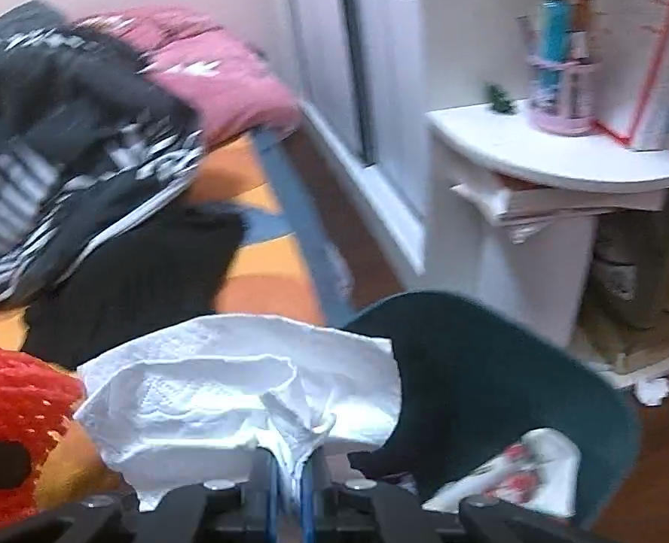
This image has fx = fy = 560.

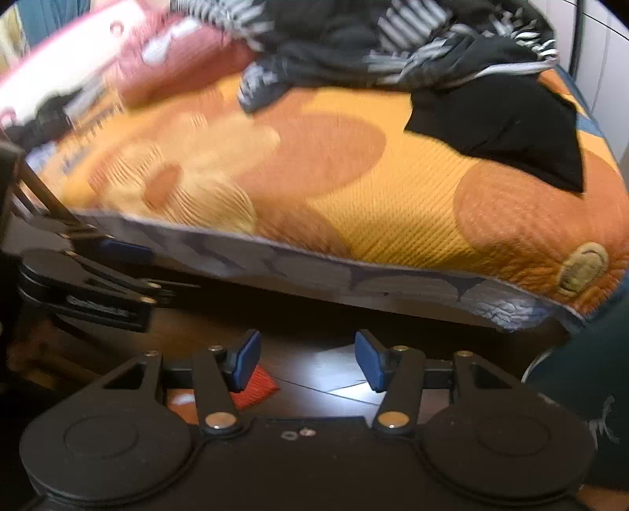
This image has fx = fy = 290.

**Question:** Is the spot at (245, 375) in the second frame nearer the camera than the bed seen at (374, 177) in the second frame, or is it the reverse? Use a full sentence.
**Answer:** From the camera's viewpoint, the closer of the spot at (245, 375) in the second frame and the bed seen at (374, 177) in the second frame is the spot at (245, 375) in the second frame.

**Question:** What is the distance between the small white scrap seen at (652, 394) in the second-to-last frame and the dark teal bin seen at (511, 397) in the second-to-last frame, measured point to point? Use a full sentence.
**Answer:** The small white scrap seen at (652, 394) in the second-to-last frame and the dark teal bin seen at (511, 397) in the second-to-last frame sit about 60.7 cm from each other.

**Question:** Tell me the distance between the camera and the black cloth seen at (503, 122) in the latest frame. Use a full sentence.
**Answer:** Seen from the camera, the black cloth seen at (503, 122) in the latest frame lies at a depth of 23.3 cm.

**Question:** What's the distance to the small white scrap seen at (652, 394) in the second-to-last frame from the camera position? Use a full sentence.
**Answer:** The image puts the small white scrap seen at (652, 394) in the second-to-last frame at a depth of 86.0 cm.

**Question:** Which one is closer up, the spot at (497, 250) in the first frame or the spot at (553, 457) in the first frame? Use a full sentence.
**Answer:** From the camera's viewpoint, the closer of the spot at (497, 250) in the first frame and the spot at (553, 457) in the first frame is the spot at (553, 457) in the first frame.

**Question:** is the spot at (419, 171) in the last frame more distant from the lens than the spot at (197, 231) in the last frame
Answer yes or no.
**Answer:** No.

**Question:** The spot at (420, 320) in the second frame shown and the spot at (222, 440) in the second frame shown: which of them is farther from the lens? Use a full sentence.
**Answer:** Of the spot at (420, 320) in the second frame shown and the spot at (222, 440) in the second frame shown, the more distant from the viewpoint is the spot at (420, 320) in the second frame shown.

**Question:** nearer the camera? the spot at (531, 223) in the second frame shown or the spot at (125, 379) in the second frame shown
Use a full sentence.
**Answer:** Of the spot at (531, 223) in the second frame shown and the spot at (125, 379) in the second frame shown, the shallower in depth is the spot at (125, 379) in the second frame shown.

